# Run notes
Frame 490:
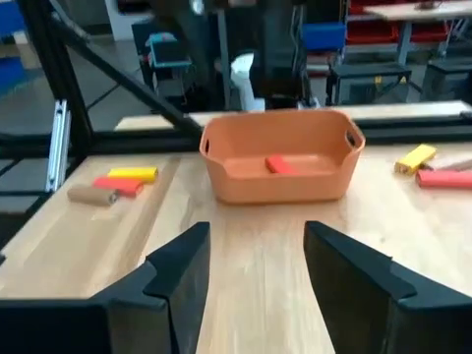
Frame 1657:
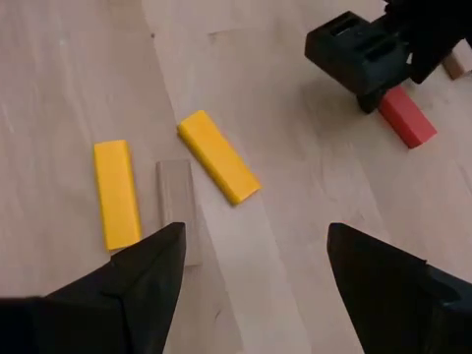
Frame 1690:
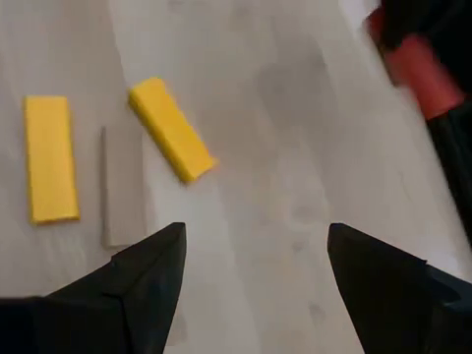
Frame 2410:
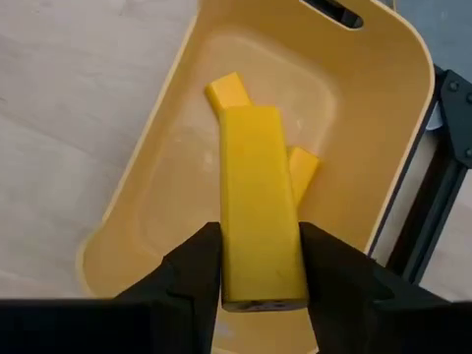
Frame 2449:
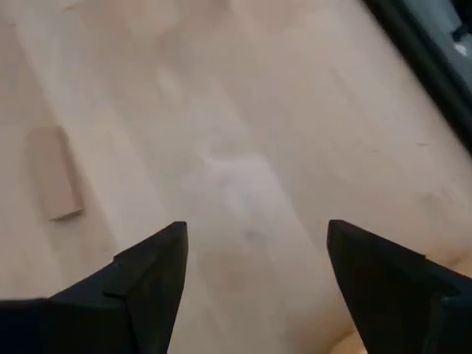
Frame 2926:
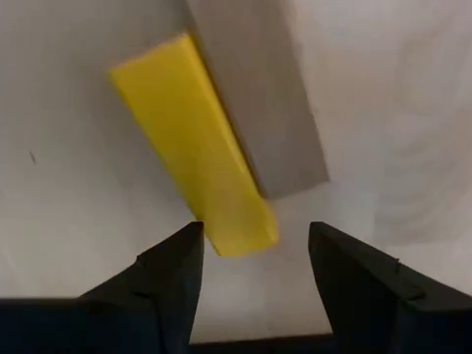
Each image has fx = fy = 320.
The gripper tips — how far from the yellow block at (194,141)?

0.042 m

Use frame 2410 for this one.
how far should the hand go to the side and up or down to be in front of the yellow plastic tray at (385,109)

Right by 0.088 m and up by 0.027 m

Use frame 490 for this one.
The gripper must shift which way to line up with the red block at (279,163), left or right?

Right

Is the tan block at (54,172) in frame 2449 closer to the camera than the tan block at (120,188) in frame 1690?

No

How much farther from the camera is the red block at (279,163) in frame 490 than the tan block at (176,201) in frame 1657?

0.250 m

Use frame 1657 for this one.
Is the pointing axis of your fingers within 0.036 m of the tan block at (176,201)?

No

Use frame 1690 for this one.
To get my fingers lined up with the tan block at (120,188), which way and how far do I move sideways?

Left by 0.079 m

